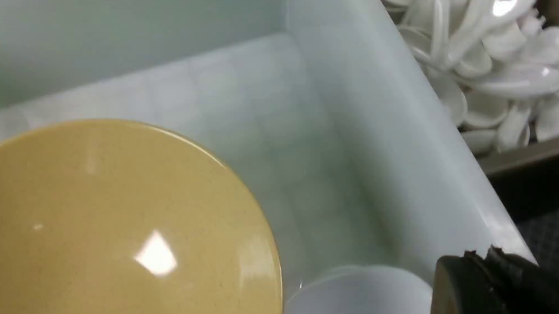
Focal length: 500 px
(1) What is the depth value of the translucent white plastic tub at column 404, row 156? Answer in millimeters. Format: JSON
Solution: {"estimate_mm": 363}
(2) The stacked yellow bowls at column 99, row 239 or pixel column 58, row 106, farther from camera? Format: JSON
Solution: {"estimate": "pixel column 58, row 106"}
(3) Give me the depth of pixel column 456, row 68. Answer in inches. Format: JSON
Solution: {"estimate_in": 16.8}
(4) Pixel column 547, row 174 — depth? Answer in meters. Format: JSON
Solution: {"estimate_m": 0.447}
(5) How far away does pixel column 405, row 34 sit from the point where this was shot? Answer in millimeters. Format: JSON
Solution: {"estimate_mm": 459}
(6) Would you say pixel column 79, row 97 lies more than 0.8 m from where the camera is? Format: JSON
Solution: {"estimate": false}
